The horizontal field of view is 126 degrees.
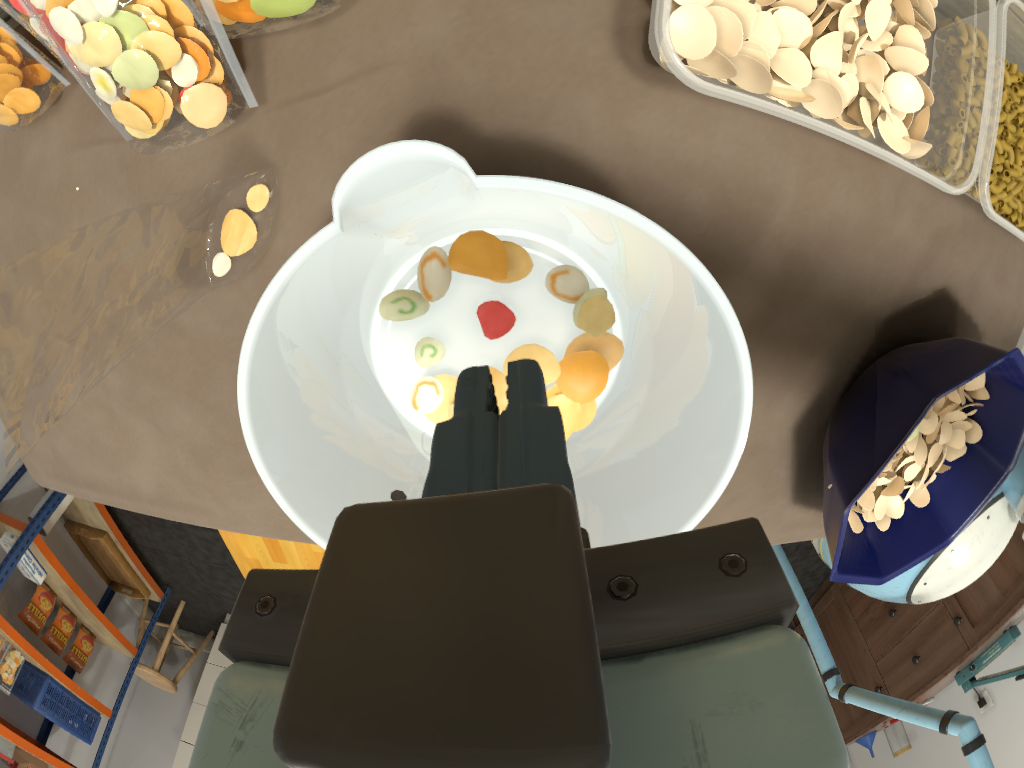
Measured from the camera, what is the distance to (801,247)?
25.6 centimetres

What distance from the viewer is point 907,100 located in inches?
6.29

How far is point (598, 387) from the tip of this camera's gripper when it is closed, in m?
0.11

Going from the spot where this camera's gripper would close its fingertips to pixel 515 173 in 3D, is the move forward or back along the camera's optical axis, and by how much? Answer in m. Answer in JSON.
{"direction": "forward", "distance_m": 0.079}

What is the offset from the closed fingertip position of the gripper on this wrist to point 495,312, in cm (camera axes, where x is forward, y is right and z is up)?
(7.5, -0.6, 4.1)

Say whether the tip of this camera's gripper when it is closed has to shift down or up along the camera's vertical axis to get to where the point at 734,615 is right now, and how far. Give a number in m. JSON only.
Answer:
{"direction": "down", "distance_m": 0.028}

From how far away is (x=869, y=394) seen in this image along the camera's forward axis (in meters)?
0.27

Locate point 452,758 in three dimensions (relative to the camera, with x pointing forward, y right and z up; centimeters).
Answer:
(2.9, -0.5, -3.0)

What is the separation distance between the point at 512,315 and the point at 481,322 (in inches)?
0.64

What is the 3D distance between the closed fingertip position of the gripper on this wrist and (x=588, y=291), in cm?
9.4

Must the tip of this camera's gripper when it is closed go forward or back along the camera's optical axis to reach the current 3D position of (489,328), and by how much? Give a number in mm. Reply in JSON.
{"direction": "forward", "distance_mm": 80}

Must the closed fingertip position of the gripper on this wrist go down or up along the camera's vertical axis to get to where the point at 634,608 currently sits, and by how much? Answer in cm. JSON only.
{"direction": "down", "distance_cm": 2.8}

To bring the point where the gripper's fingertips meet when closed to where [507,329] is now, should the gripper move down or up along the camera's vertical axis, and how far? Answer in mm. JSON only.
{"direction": "up", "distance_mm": 33}

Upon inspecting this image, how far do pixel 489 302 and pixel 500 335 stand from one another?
0.78 inches

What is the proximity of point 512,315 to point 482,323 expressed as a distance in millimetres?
16

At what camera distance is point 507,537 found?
49mm

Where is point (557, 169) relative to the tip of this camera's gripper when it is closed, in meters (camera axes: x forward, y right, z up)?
(0.078, 0.027, 0.122)

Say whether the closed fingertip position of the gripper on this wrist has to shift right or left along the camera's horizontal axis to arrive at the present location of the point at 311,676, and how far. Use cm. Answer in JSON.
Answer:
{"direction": "left", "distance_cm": 1.7}

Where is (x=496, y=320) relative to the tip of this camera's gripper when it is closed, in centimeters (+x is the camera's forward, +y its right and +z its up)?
(7.8, -0.6, 3.7)

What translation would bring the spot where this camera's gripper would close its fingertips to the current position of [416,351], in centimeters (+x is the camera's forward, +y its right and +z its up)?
(8.7, -4.9, 2.2)
